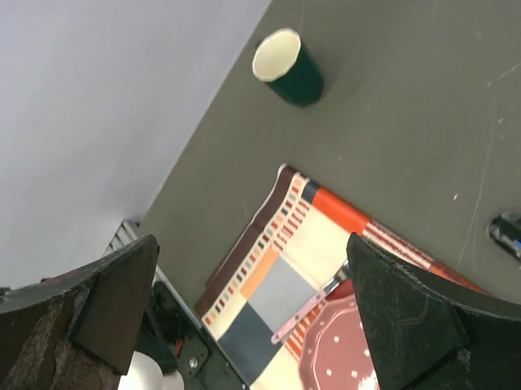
> side-to-side offset of the dark green ceramic mug near (299, 83) from fingertips
Answer in meters.
right by 0.064 m
> What is the depth gap between the gripper fingertips and the dark green ceramic mug near (299, 83), along the approach direction only in meters?
approx. 0.368 m
